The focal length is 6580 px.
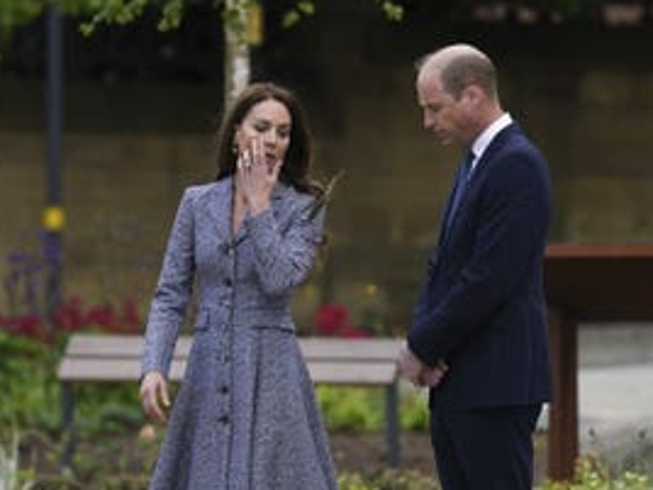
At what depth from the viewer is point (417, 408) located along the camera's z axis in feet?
113

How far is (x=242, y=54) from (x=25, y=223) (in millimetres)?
24928

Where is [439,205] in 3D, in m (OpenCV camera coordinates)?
(0.96, -0.33, 55.51)

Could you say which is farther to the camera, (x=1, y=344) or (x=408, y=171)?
(x=408, y=171)

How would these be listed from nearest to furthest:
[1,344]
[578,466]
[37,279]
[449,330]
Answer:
[449,330]
[578,466]
[1,344]
[37,279]

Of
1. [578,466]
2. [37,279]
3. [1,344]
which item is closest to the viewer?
[578,466]

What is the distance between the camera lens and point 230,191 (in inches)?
668

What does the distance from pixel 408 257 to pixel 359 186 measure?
28.8 inches

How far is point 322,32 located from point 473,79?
3896 centimetres

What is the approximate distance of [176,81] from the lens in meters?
55.1

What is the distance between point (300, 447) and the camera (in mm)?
16637

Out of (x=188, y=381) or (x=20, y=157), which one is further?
(x=20, y=157)

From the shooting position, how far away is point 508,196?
16.2m

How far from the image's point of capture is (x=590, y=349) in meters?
52.5

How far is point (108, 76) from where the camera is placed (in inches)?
2168

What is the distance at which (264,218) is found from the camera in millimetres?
16612

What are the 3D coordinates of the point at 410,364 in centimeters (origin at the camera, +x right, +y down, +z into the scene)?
(21, 30, 1630)

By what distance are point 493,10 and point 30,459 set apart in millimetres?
27730

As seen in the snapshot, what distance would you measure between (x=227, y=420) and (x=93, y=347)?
12.9m

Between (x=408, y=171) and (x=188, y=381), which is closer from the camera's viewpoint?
(x=188, y=381)

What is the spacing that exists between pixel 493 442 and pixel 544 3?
3865 cm

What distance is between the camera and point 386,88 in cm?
5558

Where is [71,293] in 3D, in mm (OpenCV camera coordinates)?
(-2058, 394, 53126)
